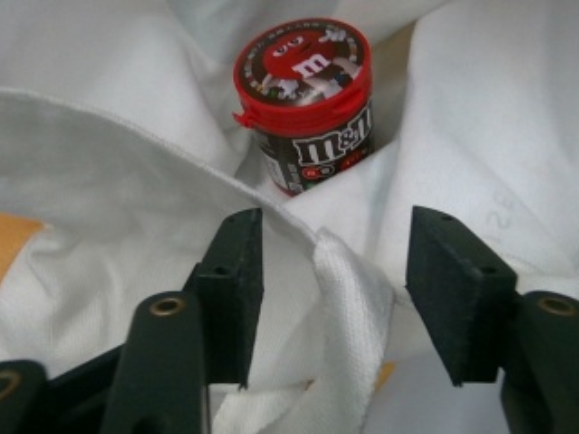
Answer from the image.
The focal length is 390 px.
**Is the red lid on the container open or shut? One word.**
Shut

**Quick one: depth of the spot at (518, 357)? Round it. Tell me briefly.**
Estimated at 7 cm.

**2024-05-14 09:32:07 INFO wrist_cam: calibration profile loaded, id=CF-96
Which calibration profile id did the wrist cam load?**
The wrist cam loaded calibration profile CF-96.

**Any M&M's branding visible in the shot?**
Yes, there's an M&M's logo in view.

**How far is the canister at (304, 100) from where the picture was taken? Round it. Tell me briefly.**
17 cm or so.

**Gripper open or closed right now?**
The gripper is open, with a clear gap between its jaws.

